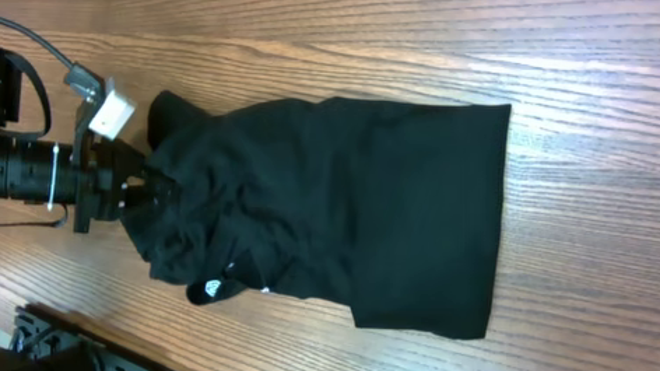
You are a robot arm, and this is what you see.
What depth would a depth sensor at the camera report for the dark fabric in cm? Number only.
Answer:
40.4
The dark fabric — how wide is it in reality in cm? Number only.
Answer:
18.2
Tell me the actual length of the dark fabric. In cm, please. Number only.
Answer:
32.3
